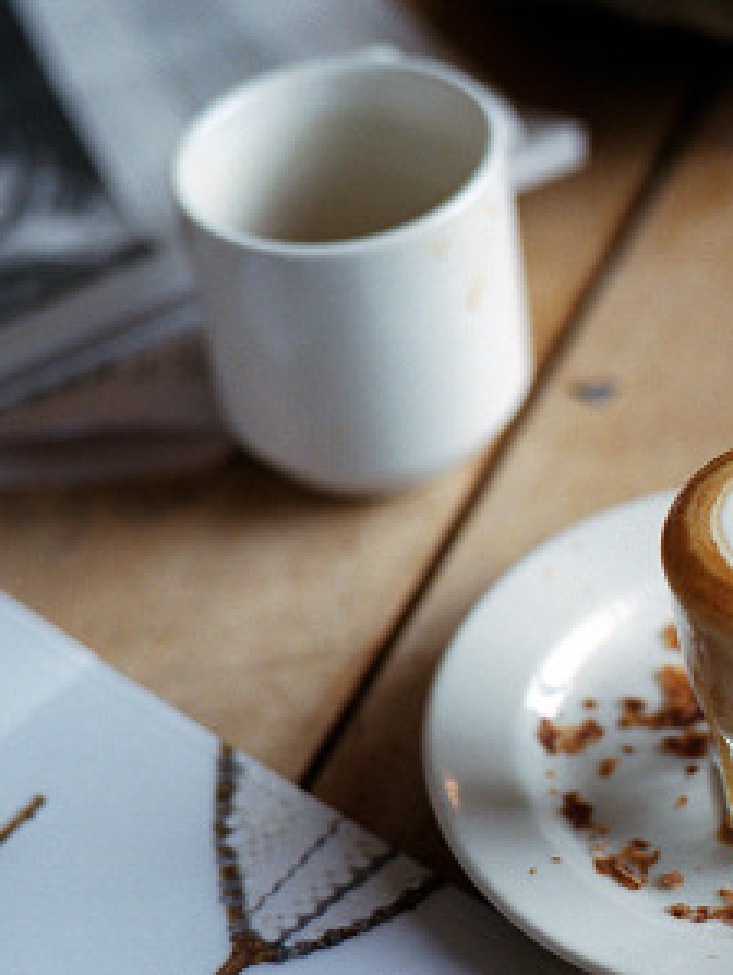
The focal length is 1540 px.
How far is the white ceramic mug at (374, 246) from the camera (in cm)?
54.9
